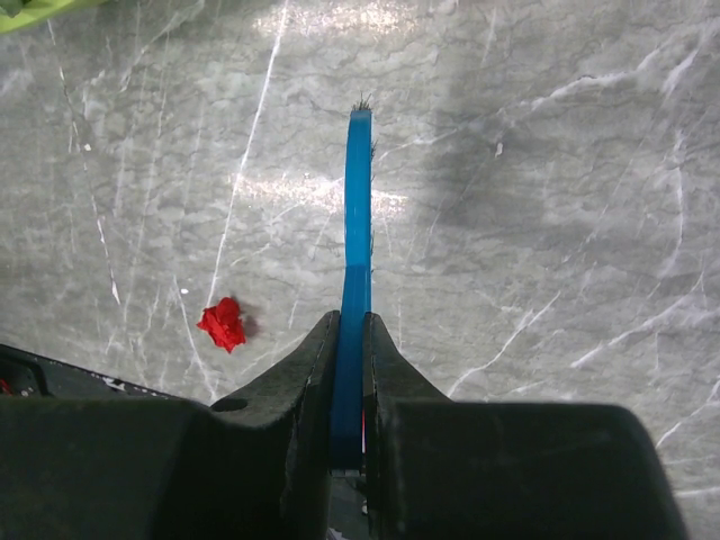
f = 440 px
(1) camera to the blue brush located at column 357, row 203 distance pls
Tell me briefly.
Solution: Close to 153 mm.
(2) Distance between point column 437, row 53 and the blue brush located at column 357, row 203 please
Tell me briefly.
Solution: About 147 mm.
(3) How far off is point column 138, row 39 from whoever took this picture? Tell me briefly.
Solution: 309 mm, roughly.
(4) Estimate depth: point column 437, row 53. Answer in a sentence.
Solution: Point column 437, row 53 sits about 251 mm away.
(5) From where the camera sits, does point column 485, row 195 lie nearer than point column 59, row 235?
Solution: yes
